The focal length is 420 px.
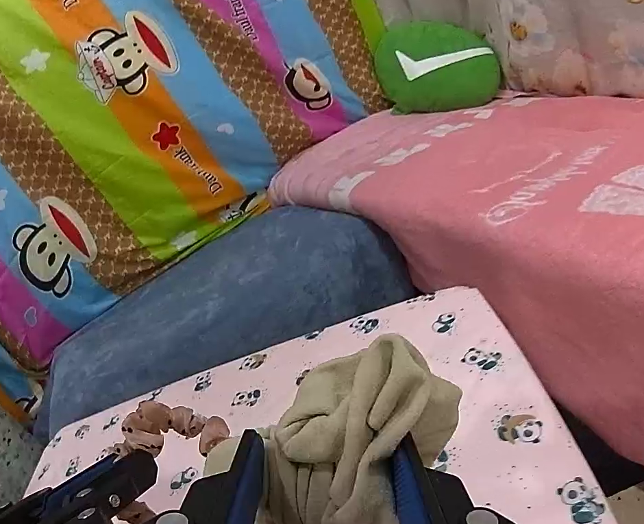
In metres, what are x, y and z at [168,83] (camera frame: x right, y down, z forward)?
(-0.334, -0.410, 0.848)

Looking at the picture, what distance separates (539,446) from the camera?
0.248 m

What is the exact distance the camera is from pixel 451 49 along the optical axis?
1035 millimetres

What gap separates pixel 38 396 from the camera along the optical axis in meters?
0.847

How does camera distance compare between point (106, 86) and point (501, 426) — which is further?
point (106, 86)

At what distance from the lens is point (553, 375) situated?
1.480 feet

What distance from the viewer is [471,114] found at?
3.049 feet

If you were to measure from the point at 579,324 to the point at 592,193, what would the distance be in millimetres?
166

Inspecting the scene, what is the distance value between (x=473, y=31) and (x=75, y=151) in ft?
3.472

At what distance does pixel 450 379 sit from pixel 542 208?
0.240 meters

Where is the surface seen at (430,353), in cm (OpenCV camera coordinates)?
(10.1, 8.3, 38.0)

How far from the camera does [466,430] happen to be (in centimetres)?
28.8

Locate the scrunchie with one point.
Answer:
[167, 425]

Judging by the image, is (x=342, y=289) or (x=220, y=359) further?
(x=342, y=289)

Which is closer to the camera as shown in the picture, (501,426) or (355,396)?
(355,396)

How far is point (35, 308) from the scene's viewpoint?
2.605ft

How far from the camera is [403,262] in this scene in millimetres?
783

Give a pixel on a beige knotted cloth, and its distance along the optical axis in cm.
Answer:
(366, 429), 10.8 cm

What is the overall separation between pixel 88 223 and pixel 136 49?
40.1 centimetres
